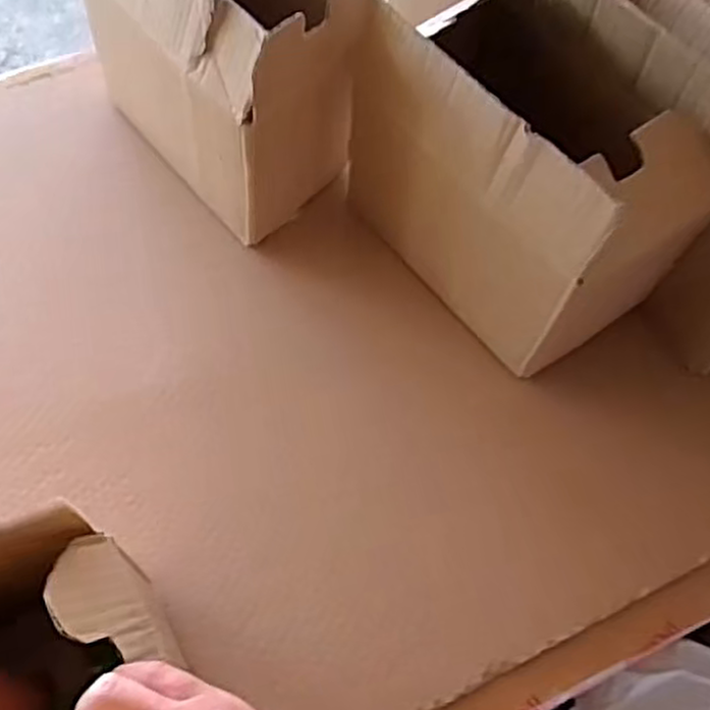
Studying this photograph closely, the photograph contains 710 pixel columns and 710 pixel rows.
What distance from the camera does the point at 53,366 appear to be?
23.22 inches

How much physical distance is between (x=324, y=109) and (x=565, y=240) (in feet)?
0.741

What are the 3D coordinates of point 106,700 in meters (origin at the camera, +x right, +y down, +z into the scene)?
(-0.098, 0.135, 0.291)

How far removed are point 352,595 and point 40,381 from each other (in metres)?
0.294

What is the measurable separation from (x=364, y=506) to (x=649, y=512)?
208mm

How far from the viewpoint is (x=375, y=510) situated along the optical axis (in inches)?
22.26

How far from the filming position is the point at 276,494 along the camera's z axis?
0.565 m

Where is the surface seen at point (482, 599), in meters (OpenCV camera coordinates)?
(0.085, 0.169, 0.547)

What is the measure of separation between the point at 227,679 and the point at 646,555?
310 mm

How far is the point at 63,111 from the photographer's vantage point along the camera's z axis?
690mm

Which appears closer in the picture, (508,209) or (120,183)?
(508,209)

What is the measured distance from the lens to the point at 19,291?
61.2cm

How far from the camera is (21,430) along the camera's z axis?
1.849 feet

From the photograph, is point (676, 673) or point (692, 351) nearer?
point (692, 351)

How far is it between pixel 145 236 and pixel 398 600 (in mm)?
361

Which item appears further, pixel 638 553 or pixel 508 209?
pixel 638 553

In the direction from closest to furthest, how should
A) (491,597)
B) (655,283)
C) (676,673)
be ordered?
(491,597)
(655,283)
(676,673)

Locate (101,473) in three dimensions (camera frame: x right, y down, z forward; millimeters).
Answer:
(-194, 90, 558)

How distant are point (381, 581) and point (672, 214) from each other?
1.060 ft

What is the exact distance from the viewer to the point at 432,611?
0.541 meters

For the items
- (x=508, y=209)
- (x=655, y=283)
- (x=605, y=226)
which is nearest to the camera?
(x=605, y=226)

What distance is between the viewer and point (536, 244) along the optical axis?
1.619 ft

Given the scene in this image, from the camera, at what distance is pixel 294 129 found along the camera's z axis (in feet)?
1.898
